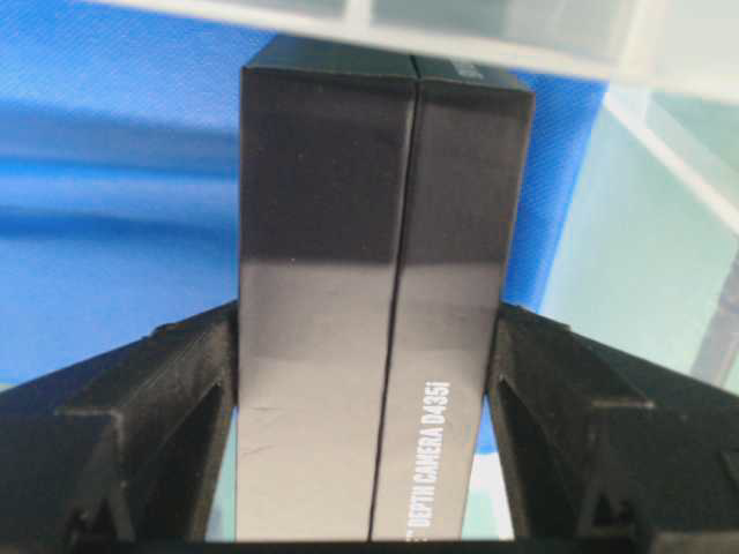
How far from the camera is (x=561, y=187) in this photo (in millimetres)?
205

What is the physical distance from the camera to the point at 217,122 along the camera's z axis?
0.212 meters

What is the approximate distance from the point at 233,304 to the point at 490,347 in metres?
0.052

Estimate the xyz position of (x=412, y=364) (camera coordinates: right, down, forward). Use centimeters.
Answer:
(0.9, 1.5, 14.6)

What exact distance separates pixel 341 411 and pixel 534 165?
93 mm

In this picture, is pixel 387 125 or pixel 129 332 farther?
pixel 129 332

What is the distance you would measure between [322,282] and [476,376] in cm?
3.6

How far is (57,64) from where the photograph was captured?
20.7 cm

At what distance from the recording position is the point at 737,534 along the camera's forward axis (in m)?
0.077

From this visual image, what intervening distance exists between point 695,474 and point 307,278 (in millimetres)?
77

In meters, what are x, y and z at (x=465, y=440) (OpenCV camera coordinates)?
(0.021, 0.031, 0.154)

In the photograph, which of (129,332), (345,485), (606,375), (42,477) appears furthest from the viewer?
(129,332)

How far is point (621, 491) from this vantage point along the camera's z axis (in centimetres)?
8.7

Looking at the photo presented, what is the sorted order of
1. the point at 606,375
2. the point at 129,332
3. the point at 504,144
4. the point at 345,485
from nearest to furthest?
the point at 606,375
the point at 504,144
the point at 345,485
the point at 129,332

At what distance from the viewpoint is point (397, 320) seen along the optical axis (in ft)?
0.465

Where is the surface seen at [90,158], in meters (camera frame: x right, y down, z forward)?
(-0.081, -0.038, 0.222)

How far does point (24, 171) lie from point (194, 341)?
131mm

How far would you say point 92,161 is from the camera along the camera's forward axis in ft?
0.730

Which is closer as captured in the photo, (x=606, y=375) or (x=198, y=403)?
(x=606, y=375)

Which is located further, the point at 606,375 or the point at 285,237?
the point at 285,237

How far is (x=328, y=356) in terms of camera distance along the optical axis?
145 millimetres

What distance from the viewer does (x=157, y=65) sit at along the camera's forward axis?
20.4 cm
